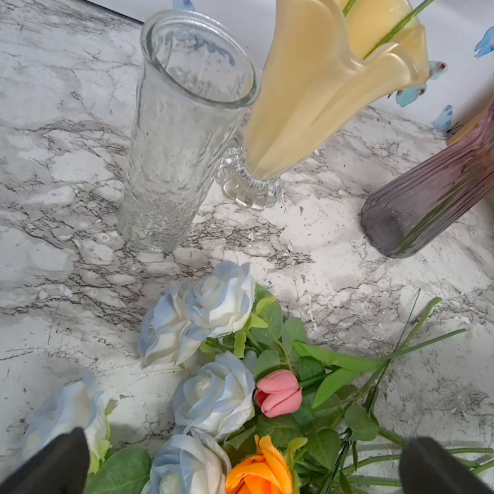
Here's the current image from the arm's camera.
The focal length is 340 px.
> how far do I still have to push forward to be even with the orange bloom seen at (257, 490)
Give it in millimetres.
~77 mm
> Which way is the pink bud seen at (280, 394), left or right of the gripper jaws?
right
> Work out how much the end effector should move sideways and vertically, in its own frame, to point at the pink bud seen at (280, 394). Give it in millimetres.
right by 31 mm / down by 130 mm
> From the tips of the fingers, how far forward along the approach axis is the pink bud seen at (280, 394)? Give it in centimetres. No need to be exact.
~14 cm
